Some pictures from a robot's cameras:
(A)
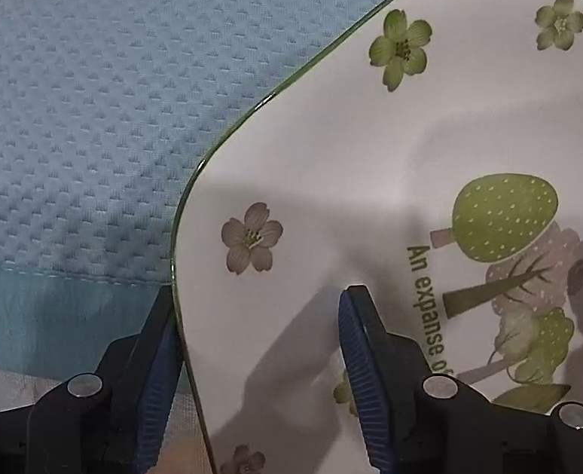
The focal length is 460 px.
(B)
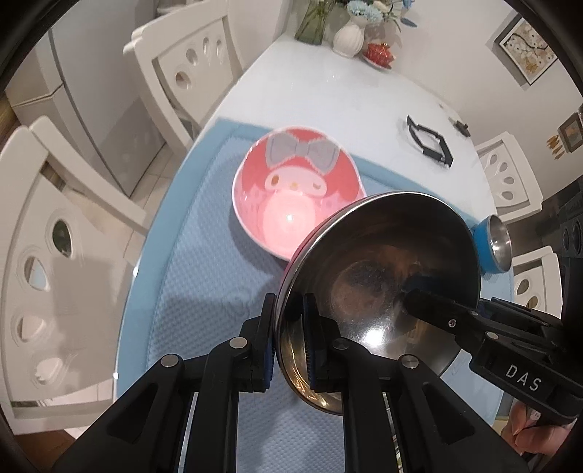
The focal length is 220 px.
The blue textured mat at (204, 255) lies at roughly 22.6 cm from the camera.
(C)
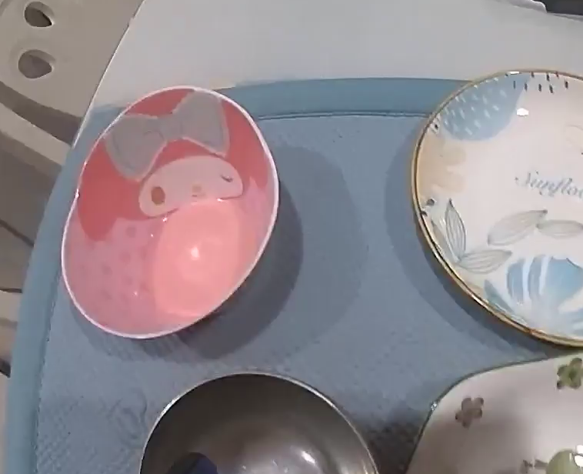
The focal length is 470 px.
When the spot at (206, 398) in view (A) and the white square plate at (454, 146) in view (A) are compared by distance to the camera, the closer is the spot at (206, 398) in view (A).
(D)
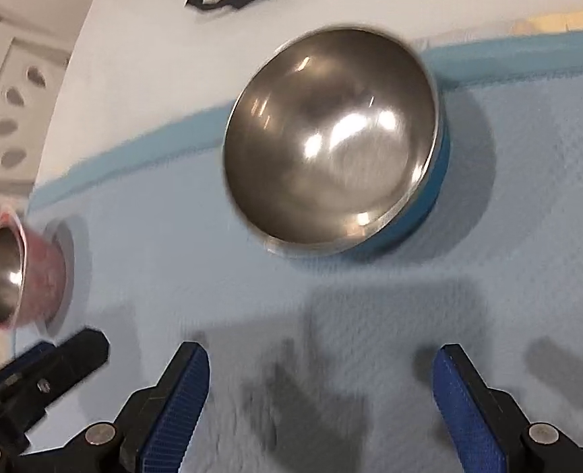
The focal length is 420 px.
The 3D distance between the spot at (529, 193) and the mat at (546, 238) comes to 2.5 cm.
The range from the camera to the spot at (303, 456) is 23.4 cm.
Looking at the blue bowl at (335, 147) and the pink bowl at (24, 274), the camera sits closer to the blue bowl.
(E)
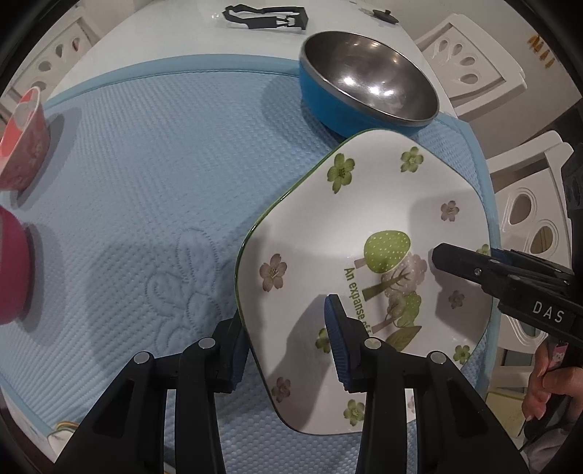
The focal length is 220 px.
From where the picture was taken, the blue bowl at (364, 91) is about 16.5 cm away.
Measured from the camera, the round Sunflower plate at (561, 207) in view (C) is 27.3 cm away.
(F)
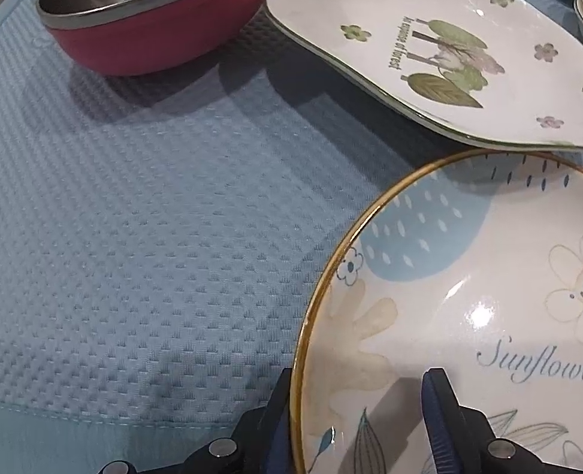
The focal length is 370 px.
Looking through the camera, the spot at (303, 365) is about 10.1 cm away.
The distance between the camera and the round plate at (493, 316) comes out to 12.3 cm.
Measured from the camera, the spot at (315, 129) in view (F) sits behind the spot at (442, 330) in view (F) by 3.6 cm.
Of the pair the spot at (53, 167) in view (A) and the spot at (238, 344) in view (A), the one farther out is the spot at (53, 167) in view (A).
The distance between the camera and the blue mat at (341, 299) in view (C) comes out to 27.5 cm.
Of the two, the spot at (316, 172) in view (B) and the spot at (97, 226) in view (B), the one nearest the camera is the spot at (316, 172) in view (B).
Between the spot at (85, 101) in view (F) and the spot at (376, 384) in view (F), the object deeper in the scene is the spot at (85, 101) in view (F).
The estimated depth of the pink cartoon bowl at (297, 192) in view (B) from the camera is 27.3 cm.
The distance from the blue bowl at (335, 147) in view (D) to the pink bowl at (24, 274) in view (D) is 34.3 cm.
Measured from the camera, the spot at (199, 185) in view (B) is 24.7 cm away.
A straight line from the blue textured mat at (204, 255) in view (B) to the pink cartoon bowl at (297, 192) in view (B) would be 13.3 cm long.
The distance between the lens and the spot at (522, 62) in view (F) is 17.8 cm.
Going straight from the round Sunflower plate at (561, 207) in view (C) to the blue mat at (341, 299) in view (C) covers 15.6 cm.
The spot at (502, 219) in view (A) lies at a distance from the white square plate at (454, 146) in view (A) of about 2.7 cm.
